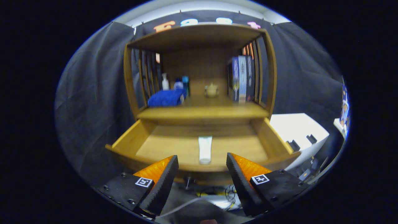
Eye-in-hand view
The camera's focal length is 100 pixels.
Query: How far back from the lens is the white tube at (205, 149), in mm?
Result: 355 mm
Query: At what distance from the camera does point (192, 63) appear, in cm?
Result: 59.2 cm
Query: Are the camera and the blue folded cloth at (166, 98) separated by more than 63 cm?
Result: nope
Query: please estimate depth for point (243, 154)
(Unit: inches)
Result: 12.5 in
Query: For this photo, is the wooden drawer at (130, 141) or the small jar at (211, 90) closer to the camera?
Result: the wooden drawer
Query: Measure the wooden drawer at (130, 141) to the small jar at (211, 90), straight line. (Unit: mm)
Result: 517 mm
